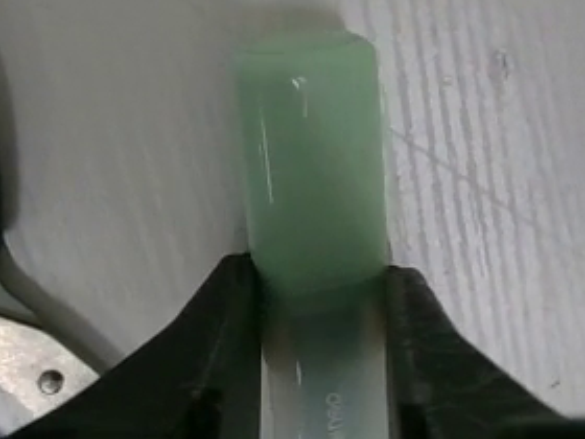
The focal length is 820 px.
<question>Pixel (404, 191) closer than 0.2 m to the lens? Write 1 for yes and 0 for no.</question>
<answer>1</answer>
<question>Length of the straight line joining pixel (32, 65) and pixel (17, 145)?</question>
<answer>~0.014 m</answer>
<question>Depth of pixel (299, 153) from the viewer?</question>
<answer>Looks like 0.132 m.</answer>
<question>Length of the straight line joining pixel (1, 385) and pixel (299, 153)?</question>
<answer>My estimate is 0.070 m.</answer>
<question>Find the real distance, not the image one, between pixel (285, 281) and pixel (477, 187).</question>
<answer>Best guess: 0.041 m.</answer>
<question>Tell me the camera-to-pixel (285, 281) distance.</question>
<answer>It's 0.141 m away.</answer>
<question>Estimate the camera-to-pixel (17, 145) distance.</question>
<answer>About 0.140 m from the camera.</answer>
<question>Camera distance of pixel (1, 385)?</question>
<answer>Close to 0.153 m.</answer>
